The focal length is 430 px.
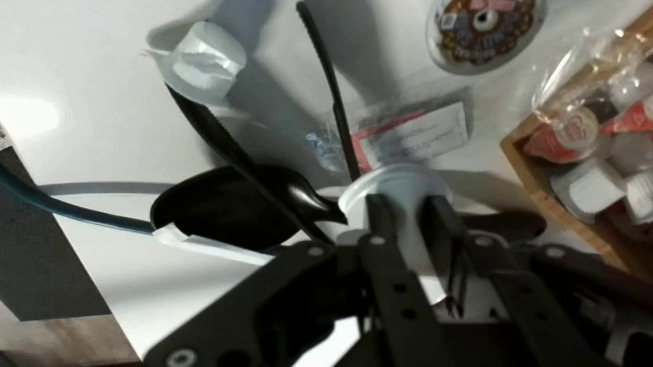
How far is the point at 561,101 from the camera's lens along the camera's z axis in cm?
26.4

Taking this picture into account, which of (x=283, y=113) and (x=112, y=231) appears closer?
(x=283, y=113)

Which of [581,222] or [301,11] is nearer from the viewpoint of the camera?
[301,11]

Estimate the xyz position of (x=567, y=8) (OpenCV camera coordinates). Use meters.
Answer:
(0.125, -0.091, 0.222)

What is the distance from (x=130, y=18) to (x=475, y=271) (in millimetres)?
183

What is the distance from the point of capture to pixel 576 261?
11.6 centimetres

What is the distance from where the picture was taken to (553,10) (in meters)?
0.22

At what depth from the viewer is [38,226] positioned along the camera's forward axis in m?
1.66

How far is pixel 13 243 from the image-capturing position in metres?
1.74

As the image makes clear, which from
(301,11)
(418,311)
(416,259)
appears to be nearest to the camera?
(418,311)

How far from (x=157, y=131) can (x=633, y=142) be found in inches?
11.37

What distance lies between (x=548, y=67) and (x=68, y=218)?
0.31 meters

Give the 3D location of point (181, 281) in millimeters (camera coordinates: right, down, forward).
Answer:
(-128, 86, 379)

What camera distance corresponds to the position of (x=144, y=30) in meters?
0.20

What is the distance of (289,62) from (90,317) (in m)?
2.64

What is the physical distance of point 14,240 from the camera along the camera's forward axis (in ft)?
5.65

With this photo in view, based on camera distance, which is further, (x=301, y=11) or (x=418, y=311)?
(x=301, y=11)

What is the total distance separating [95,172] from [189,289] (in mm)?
163

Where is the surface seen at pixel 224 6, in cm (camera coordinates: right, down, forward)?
(-4.7, -8.2, 19.7)

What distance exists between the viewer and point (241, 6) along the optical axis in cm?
19.7

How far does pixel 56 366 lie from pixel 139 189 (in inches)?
127.49

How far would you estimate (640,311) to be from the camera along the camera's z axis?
9.8cm

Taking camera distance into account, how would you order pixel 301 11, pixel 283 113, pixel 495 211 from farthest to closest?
1. pixel 495 211
2. pixel 283 113
3. pixel 301 11
